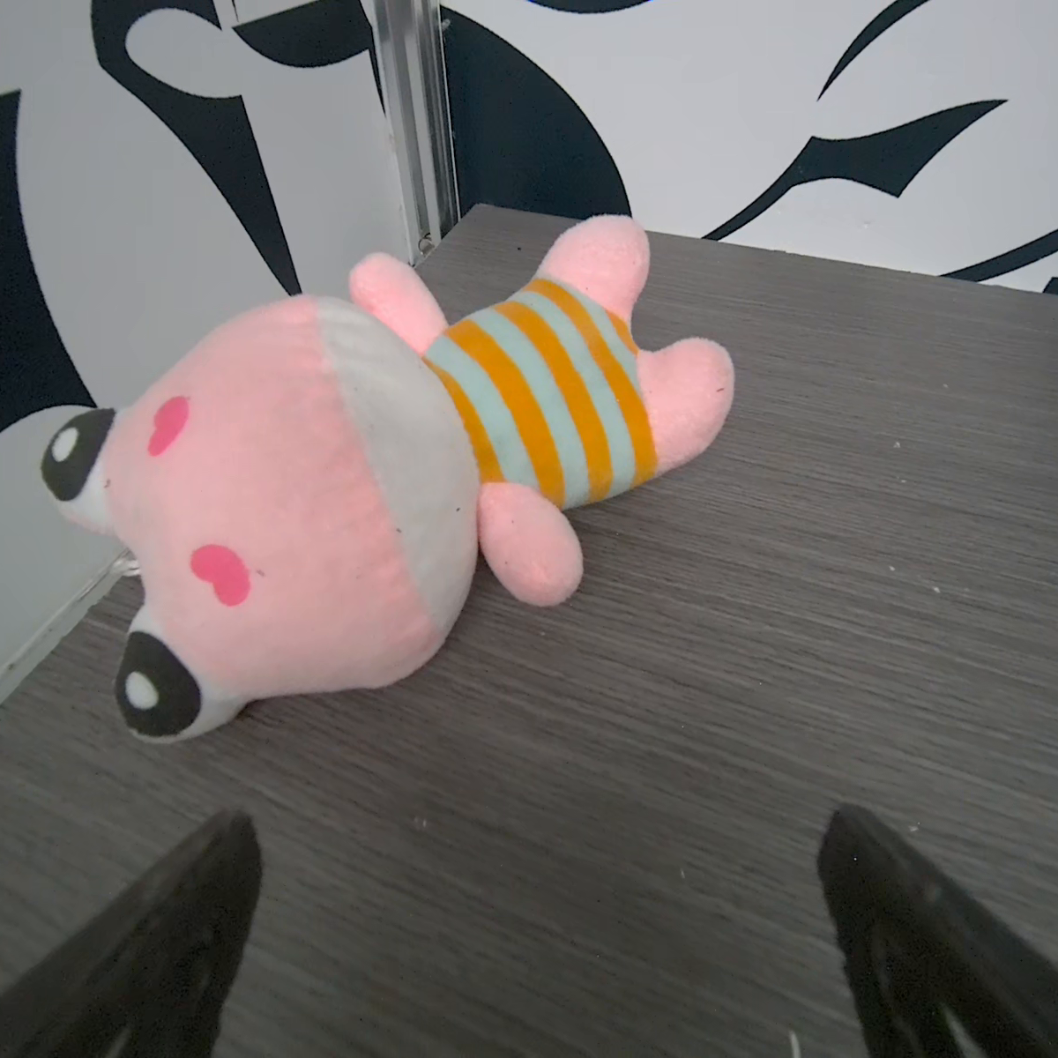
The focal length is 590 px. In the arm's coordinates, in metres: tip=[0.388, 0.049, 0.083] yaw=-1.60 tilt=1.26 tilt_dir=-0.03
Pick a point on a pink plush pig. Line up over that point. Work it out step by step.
Pink plush pig: pixel (307, 494)
Spot straight below the gripper: (522, 950)
Offset right in the image ≈ -0.050 m
Offset up in the image ≈ 0.068 m
Image right, in the arm's axes = (cos(yaw), sin(yaw)) = (cos(-1.60), sin(-1.60)) = (-0.029, -1.000)
Image up, in the arm's axes = (-sin(yaw), cos(yaw)) = (1.000, -0.029)
Move = offset right × image right + offset up × image up = -0.050 × (-0.029, -1.000) + 0.068 × (1.000, -0.029) = (0.069, 0.048) m
Target = tip + move = (0.388, 0.049) + (0.069, 0.048) = (0.457, 0.097) m
Distance to move = √(0.069² + 0.048²) = 0.084 m
Lined up already (within 0.02 m)? 0.084 ≥ 0.02, so no
